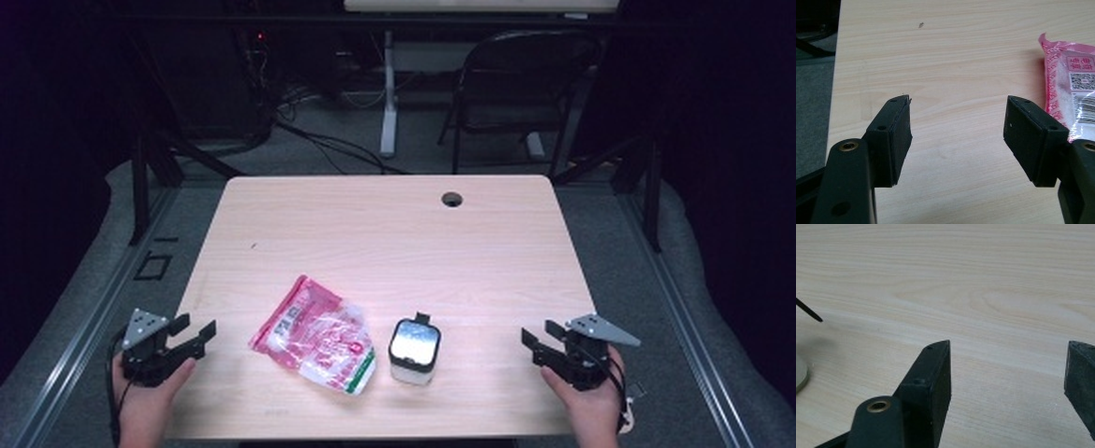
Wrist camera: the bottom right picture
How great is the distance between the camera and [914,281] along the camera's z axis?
276 millimetres

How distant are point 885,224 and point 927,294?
18.8 cm

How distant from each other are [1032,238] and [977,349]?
0.161 m

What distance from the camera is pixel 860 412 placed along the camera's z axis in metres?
0.068

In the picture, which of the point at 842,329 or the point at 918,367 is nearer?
the point at 918,367

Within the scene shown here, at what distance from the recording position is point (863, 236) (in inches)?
14.86

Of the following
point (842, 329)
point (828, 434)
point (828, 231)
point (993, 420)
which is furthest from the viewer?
point (828, 231)

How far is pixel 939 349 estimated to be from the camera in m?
0.094

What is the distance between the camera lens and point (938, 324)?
22.5cm

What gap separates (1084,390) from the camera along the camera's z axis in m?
0.078

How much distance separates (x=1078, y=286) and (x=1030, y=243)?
87 mm

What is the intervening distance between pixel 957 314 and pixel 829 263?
8.04 inches

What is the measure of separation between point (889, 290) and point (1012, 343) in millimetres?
146

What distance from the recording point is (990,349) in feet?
0.632

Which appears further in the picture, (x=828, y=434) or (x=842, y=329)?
(x=842, y=329)

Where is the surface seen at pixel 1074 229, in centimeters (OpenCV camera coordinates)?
(14.3, -11.9, 27.2)

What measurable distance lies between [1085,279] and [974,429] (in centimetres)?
16.4

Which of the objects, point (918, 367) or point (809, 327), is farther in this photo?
point (809, 327)

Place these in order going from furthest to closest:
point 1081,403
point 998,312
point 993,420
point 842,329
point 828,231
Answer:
point 828,231 > point 842,329 > point 998,312 > point 993,420 > point 1081,403

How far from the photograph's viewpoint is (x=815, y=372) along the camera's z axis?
0.738ft

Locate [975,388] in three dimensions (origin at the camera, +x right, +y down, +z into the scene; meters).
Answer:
(0.021, 0.036, 0.174)

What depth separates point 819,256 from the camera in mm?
366

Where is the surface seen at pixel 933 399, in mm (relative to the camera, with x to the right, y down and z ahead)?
(-3, 18, 73)
